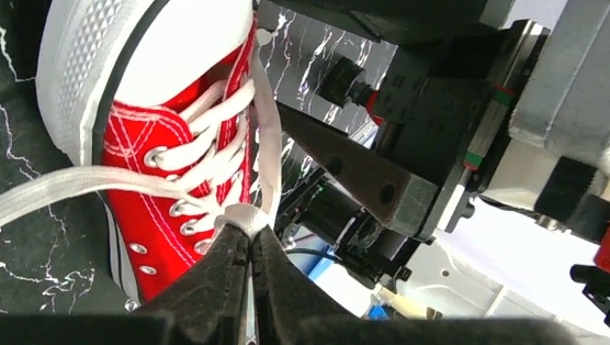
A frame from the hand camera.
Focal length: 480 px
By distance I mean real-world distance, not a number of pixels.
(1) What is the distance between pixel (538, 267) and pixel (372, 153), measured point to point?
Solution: 0.708 m
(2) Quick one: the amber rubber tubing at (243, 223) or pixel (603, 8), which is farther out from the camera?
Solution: not in this picture
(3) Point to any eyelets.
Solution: (178, 208)
